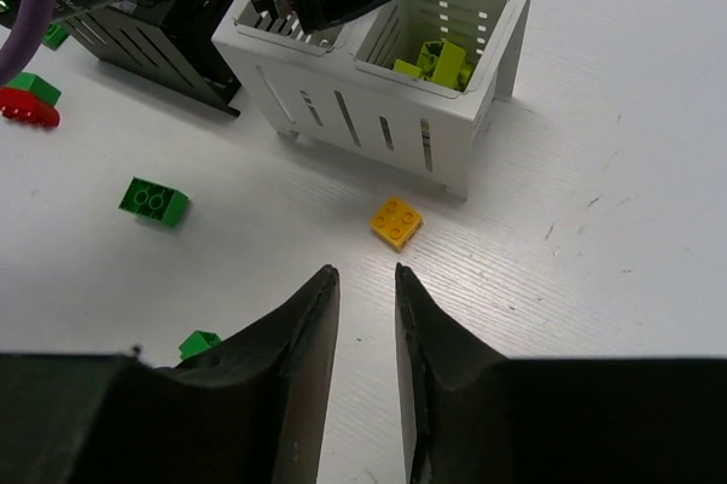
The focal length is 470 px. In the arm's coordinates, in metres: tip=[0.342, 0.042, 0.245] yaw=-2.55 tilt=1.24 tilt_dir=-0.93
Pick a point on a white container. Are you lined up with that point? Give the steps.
White container: pixel (329, 85)
Where the gripper would land if lowered vertically: (417, 348)
Gap right in the picture ≈ -0.047 m
Gap up in the picture ≈ 0.156 m
Picture right, in the arm's axes = (cos(yaw), sin(yaw)) = (cos(-2.55), sin(-2.55)) = (-0.830, -0.558)
Picture up, in the arm's axes = (-sin(yaw), cos(yaw)) = (0.558, -0.830)
Move = gap right × picture right + gap up × picture up = -0.047 × (-0.830, -0.558) + 0.156 × (0.558, -0.830) = (0.126, -0.103) m
Goal = tip + move = (0.342, 0.042) + (0.126, -0.103) = (0.468, -0.061) m
Distance to move = √(0.126² + (-0.103)²) = 0.163 m
Lined up (within 0.02 m)? 0.163 ≥ 0.02, so no
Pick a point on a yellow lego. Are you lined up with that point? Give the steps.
Yellow lego: pixel (395, 223)
Where the gripper would land if lowered vertically: (417, 348)
Gap right in the picture ≈ -0.015 m
Gap up in the picture ≈ 0.094 m
Picture right, in the arm's axes = (cos(yaw), sin(yaw)) = (cos(-2.55), sin(-2.55)) = (-0.830, -0.558)
Picture up, in the arm's axes = (-sin(yaw), cos(yaw)) = (0.558, -0.830)
Move = gap right × picture right + gap up × picture up = -0.015 × (-0.830, -0.558) + 0.094 × (0.558, -0.830) = (0.065, -0.070) m
Goal = tip + move = (0.342, 0.042) + (0.065, -0.070) = (0.407, -0.028) m
Distance to move = √(0.065² + (-0.070)²) = 0.096 m
Lined up (within 0.02 m)? 0.096 ≥ 0.02, so no
